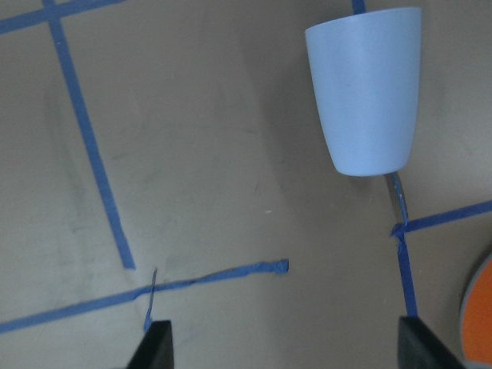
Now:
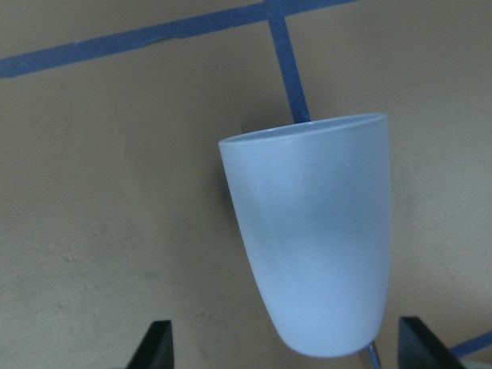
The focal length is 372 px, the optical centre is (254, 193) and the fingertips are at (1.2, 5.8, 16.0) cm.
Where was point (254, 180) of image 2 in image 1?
[326, 50]
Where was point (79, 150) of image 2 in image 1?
[210, 41]
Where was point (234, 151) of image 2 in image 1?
[314, 33]
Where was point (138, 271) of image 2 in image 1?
[242, 128]
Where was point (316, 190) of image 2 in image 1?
[367, 54]
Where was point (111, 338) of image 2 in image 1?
[223, 171]
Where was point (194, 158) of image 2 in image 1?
[285, 49]
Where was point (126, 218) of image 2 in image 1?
[237, 91]
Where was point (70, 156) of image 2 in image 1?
[204, 46]
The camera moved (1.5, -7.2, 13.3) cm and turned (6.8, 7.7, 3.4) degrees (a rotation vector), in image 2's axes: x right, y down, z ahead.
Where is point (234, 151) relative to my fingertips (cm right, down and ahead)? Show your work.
Same point in image 1: (314, 33)
Lens distortion: small
Corrected for the turn = (314, 33) rotated by (-6.8, -7.7, -3.4) degrees = (254, 83)
Shift in y = 83 − 151 = -68 px
Pixels from centre = 83 − 193 = -110 px
Depth = (focal length × move down − pixels from centre × move ahead) / shift = (372 × (-7.2) − (-110) × 13.3) / (-68) = (-2678.4 − (-1463)) / (-68) = -1215.4 / (-68) = 17.9 cm
Right of the camera = (x − centre x) × depth / focal length = (234 − 254) × 17.9 / 372 = -1.0 cm
Down from the camera = (y − centre y) × depth / focal length = (151 − 193) × 17.9 / 372 = -2.0 cm
Offset = (right, down, depth) − fingertips = (-1.0, -2.0, 17.9) − (1.2, 5.8, 16.0) = (-2.2, -7.8, 1.9) cm
Between the fingers? no
